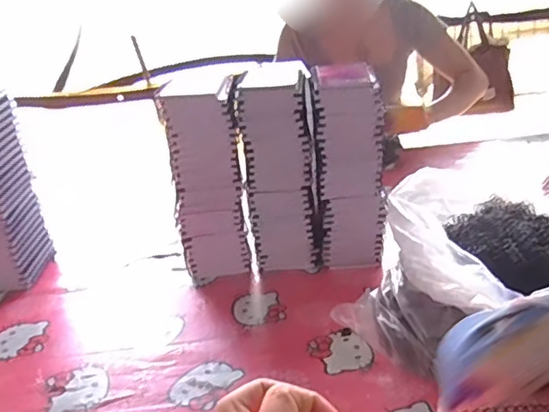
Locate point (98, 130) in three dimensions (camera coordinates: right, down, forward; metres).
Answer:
(-0.489, -0.207, 1.684)

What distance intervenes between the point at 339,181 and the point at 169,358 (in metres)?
0.342

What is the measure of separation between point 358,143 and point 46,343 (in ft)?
1.651

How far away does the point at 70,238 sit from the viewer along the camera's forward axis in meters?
1.107

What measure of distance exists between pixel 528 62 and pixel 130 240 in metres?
1.520

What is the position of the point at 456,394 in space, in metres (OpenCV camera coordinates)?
(0.112, 0.116, 0.335)

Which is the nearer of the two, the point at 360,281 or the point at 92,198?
the point at 360,281

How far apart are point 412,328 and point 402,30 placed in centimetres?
100.9

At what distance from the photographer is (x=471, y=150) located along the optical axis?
1.320m

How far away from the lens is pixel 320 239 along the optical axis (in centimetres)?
87.2

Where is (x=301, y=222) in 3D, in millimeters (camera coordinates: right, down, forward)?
(42, 25, 871)

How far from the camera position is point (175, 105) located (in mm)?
793

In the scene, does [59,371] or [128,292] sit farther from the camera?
[128,292]

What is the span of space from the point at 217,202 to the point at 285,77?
0.671ft

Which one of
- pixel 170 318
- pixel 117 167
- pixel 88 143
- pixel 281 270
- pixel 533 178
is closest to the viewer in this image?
pixel 170 318

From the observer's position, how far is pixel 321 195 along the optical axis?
85.1cm

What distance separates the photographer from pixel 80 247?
1069 millimetres

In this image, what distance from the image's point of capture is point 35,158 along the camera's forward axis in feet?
5.144

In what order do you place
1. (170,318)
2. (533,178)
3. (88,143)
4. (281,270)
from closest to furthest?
(170,318), (281,270), (533,178), (88,143)

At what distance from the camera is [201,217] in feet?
2.819

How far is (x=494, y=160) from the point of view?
4.046 ft

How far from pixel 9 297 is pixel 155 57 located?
3.605ft

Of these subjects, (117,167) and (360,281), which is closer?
(360,281)
